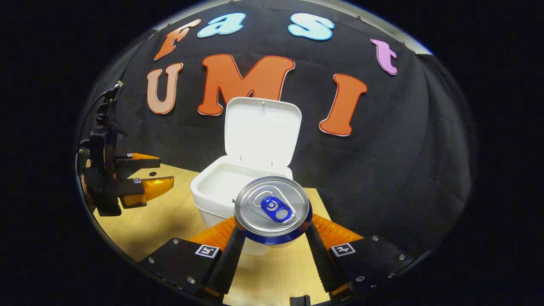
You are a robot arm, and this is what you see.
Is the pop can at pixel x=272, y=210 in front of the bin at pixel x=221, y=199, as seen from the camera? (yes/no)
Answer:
yes
